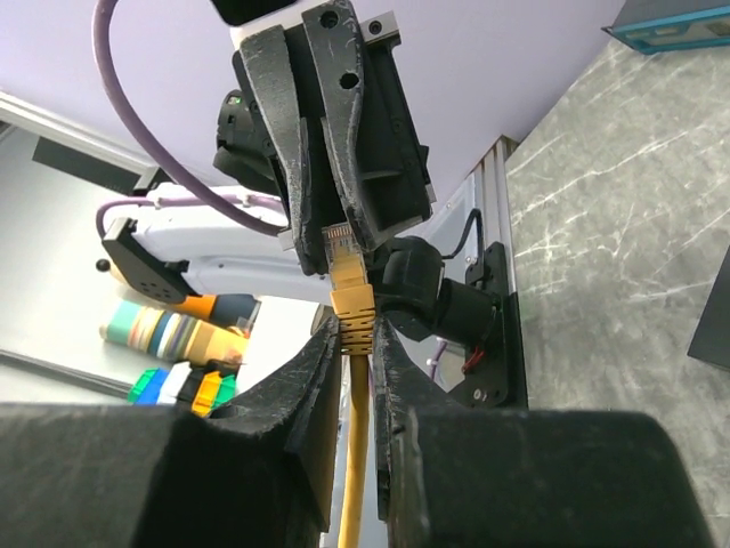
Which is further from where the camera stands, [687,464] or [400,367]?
[687,464]

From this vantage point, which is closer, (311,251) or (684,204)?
(311,251)

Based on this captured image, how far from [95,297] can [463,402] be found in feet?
8.882

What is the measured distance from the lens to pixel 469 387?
46.5 cm

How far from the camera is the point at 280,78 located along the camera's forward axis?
0.599 ft

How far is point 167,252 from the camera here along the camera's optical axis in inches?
16.50

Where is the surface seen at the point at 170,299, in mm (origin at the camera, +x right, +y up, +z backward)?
(-214, -29, -471)

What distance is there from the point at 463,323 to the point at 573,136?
9.17 inches

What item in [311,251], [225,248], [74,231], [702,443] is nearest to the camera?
[311,251]

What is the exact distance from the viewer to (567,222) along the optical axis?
43.1 cm

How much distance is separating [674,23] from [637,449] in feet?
1.366

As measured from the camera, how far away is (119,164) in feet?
2.351

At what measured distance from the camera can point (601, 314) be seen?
13.75 inches

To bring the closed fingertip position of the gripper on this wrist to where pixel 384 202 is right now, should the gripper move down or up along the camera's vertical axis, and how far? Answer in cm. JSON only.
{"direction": "up", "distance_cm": 4.8}

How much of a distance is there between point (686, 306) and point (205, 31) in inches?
23.56

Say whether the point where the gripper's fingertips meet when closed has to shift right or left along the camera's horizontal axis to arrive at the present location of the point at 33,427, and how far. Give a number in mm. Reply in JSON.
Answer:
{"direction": "left", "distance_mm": 20}

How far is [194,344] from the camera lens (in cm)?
247.7

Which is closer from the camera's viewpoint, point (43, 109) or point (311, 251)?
point (311, 251)

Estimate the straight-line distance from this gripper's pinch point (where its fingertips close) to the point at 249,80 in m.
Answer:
0.118

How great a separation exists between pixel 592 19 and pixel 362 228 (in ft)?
1.731

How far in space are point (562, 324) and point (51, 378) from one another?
9.048ft

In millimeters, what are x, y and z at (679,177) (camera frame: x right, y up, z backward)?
(225, 69, -326)

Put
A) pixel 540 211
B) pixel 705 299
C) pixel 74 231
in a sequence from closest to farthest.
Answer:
pixel 705 299, pixel 540 211, pixel 74 231

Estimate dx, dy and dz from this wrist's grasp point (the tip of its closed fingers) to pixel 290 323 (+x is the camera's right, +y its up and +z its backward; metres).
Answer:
(-0.445, -0.262, -2.285)

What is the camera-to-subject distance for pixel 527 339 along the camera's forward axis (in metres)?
0.423

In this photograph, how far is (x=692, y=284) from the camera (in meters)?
0.286

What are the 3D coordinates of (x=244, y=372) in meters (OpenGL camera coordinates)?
(-0.677, -0.530, -2.354)
